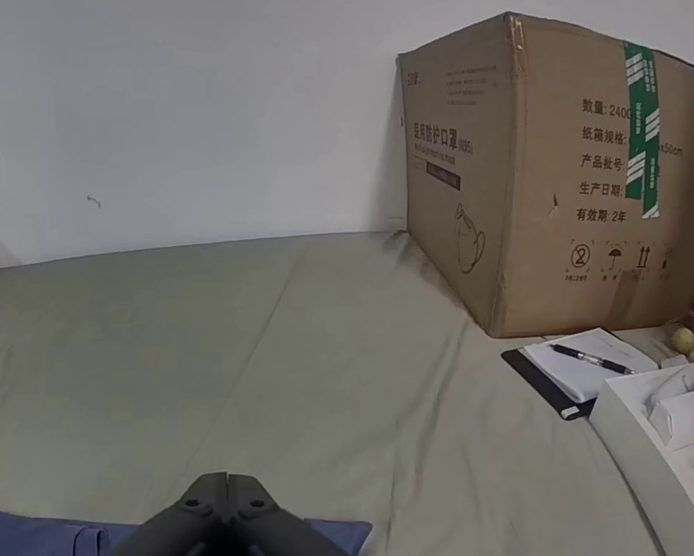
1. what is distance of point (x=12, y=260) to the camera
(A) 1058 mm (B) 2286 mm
A
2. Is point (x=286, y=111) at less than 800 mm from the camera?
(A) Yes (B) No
B
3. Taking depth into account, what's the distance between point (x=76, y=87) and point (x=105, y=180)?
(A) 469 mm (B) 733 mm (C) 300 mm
C
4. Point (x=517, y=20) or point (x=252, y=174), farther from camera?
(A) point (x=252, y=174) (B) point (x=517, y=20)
A
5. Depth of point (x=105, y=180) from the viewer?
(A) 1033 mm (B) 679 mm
A
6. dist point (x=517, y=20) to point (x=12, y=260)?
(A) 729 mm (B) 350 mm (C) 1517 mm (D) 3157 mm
C
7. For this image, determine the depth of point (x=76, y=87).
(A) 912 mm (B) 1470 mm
A
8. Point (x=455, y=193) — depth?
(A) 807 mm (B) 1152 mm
A
